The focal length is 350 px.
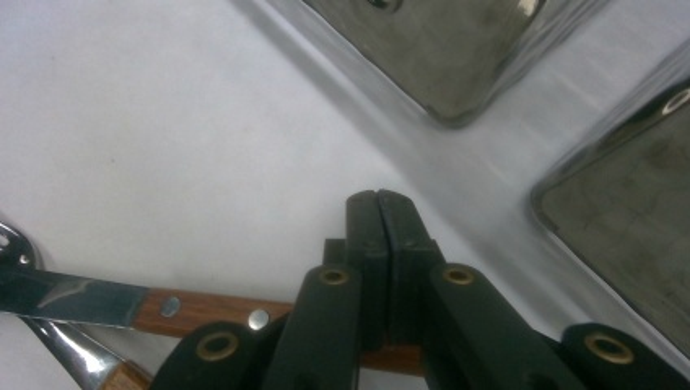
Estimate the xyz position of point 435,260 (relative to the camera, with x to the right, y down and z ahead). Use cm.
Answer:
(2.0, 1.4, 7.7)

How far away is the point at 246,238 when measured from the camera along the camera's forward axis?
0.402ft

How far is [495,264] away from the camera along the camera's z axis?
117 mm

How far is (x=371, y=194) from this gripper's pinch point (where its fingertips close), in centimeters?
1.3

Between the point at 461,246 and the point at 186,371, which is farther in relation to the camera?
the point at 461,246

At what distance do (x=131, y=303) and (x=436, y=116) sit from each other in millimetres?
119

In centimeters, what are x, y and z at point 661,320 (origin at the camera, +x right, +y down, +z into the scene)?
(9.2, 3.6, 10.2)

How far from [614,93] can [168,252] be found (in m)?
0.174

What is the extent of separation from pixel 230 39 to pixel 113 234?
0.089 m

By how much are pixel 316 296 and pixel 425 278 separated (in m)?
0.023

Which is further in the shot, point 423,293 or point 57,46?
point 57,46

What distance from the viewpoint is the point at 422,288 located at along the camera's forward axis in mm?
73

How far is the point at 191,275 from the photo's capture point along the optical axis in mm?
120

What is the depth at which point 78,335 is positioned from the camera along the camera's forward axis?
10.8 cm

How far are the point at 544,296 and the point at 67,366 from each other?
149 mm

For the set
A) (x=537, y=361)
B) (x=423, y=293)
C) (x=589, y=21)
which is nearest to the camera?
(x=537, y=361)

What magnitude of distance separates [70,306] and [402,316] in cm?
10.2

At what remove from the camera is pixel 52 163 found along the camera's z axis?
13.4 centimetres

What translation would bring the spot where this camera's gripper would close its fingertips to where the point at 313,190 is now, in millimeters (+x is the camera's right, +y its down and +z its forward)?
(-20, -10, 14)

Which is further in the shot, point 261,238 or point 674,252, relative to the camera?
point 261,238

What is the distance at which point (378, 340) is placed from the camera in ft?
0.256

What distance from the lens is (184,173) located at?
5.13 inches

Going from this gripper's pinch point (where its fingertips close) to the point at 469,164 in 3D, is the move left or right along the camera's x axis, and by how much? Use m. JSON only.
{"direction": "right", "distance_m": 0.036}

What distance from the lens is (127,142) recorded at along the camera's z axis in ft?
0.443

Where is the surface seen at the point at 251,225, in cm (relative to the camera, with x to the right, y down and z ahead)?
(-3.2, 1.0, 12.4)

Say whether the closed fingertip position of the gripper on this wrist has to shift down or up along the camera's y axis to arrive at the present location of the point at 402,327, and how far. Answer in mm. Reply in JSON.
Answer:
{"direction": "down", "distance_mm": 21}

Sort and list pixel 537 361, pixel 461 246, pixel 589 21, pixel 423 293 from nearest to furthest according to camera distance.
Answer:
pixel 537 361 < pixel 423 293 < pixel 461 246 < pixel 589 21
